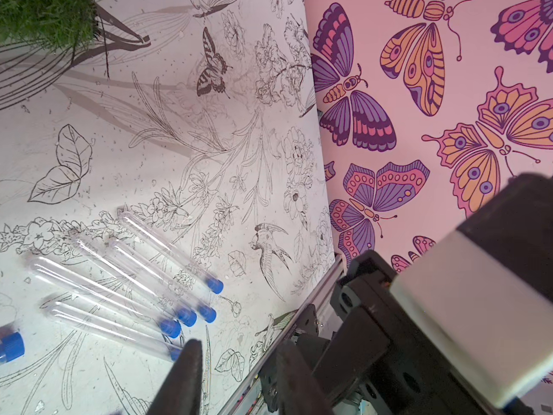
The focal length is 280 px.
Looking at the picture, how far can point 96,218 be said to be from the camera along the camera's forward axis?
0.775 ft

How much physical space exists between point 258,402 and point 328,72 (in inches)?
25.04

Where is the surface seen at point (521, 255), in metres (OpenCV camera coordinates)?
(0.053, 0.010, 0.070)

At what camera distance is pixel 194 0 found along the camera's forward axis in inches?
13.53

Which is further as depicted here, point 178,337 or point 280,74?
point 280,74

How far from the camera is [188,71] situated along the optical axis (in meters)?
0.332

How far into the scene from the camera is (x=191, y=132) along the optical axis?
0.336 m

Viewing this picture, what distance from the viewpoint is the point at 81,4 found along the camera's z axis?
0.641 ft

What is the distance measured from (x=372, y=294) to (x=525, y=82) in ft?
1.909

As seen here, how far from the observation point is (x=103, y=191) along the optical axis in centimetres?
24.2

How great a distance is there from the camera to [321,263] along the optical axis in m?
0.671

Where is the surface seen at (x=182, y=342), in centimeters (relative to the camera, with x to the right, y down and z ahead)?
(-10.9, 14.4, 32.1)

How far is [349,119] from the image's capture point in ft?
2.242

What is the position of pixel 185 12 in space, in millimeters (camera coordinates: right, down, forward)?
(-113, -226, 331)

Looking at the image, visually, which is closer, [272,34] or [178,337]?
[178,337]

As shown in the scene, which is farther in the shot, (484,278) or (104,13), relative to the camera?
(104,13)

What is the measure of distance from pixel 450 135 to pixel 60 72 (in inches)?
25.43

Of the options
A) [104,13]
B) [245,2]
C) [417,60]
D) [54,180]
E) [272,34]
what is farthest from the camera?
[417,60]

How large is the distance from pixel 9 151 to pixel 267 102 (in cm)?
37.6

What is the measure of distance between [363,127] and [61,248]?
0.623m

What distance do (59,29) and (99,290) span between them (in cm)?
19.9

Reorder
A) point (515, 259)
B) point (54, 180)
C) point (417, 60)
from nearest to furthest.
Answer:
point (515, 259)
point (54, 180)
point (417, 60)

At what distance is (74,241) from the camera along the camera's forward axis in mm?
218
